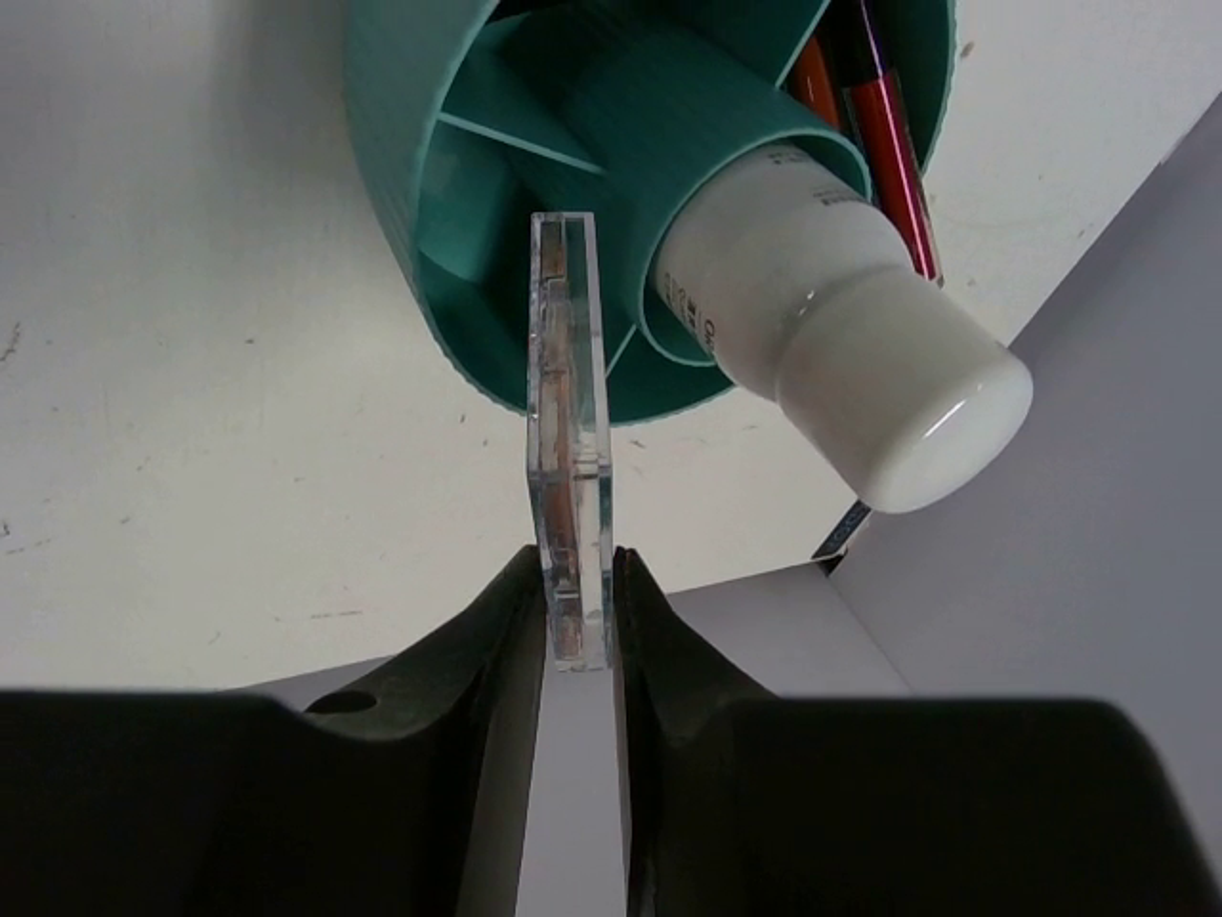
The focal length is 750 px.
**Looking at the white bottle at x=787, y=276, how wide is it?**
35 millimetres or so.

**Work out how far the teal round divided container at x=604, y=106 is from the white bottle at x=787, y=276.**
~68 millimetres

**I'd like the real length of the white bottle at x=787, y=276, please.**
It's 76 millimetres long.

**How far is the white bottle at x=787, y=276 from me, looking through this camera?**
It's roughly 136 millimetres from the lens.

